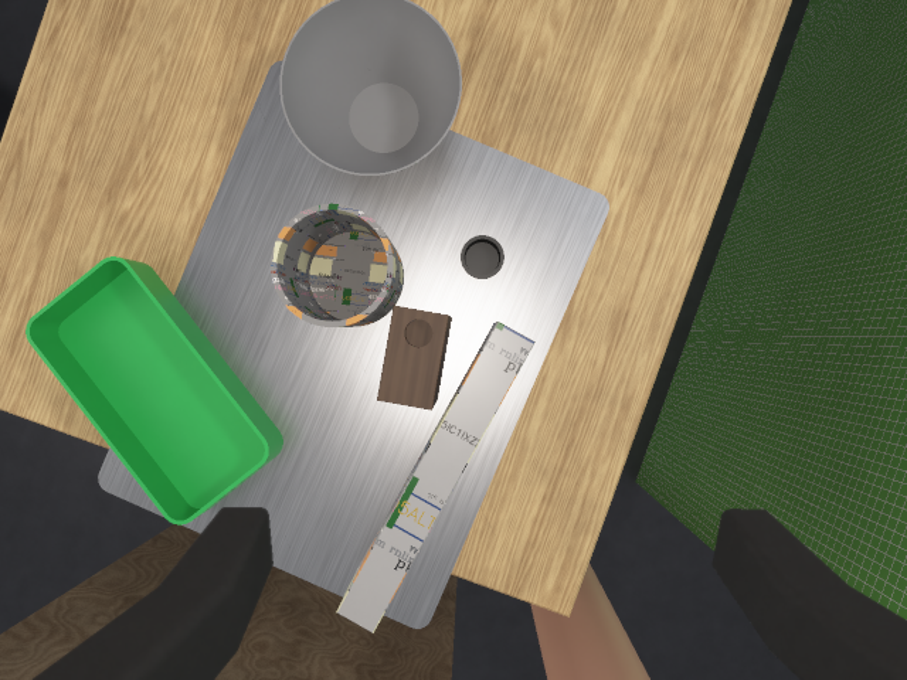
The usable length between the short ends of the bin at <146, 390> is 0.187 metres.
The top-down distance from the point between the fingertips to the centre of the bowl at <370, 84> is 0.213 metres.
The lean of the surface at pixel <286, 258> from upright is 1°.
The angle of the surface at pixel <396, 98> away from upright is 90°.
